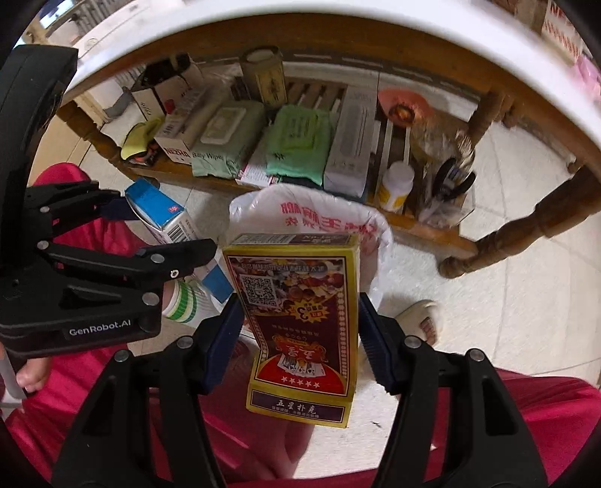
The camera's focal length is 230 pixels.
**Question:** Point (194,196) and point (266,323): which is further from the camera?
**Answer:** Point (194,196) is farther.

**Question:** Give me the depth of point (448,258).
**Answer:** I'd estimate 0.465m.

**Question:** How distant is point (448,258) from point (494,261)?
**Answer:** It's about 0.160m.

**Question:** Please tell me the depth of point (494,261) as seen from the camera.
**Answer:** 0.305m.

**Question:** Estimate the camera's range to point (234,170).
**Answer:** Close to 0.404m.

